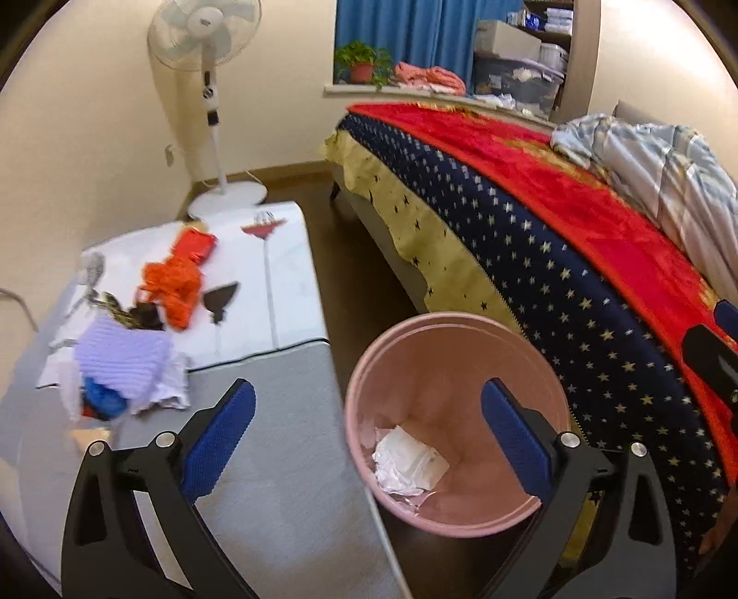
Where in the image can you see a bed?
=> column 577, row 239
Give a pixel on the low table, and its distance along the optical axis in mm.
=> column 277, row 414, 229 millimeters
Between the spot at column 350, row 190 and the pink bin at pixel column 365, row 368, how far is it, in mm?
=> ~623 millimeters.
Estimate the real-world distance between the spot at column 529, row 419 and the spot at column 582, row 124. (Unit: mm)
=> ~1109 millimeters.
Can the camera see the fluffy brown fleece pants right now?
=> Nope.
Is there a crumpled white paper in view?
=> Yep.
